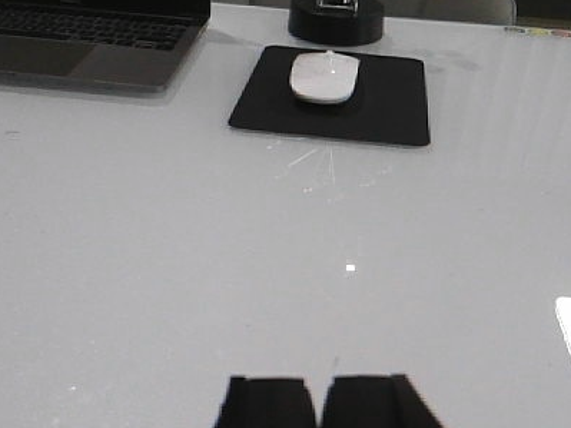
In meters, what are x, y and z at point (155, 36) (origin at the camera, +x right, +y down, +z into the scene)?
(-0.130, -0.177, 0.719)

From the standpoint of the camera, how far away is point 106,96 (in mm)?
608

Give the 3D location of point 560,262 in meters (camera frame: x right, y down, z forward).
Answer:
(0.169, 0.030, 0.430)

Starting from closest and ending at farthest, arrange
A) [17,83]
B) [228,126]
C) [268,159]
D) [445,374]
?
[445,374] < [268,159] < [228,126] < [17,83]

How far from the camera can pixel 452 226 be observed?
458 millimetres

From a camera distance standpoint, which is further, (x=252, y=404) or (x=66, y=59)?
(x=66, y=59)

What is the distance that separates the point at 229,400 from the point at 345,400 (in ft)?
0.059

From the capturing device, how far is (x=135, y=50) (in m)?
0.684

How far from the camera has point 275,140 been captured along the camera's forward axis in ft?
1.816

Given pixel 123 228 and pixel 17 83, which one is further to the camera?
pixel 17 83

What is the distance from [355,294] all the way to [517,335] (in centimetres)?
8.9

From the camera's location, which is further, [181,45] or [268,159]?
[181,45]

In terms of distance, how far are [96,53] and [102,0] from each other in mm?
147

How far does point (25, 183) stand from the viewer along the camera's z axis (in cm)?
47.6

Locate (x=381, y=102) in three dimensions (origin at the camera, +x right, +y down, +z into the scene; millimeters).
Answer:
(85, -99, 628)

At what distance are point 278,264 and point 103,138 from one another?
7.98 inches

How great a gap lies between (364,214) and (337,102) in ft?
0.523

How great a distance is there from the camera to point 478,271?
417 millimetres

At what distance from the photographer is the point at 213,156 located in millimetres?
525

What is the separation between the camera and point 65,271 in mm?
397

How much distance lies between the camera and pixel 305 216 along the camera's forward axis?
1.511ft

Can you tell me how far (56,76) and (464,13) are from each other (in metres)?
0.537

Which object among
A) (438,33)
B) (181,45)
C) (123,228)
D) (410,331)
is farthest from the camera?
(438,33)
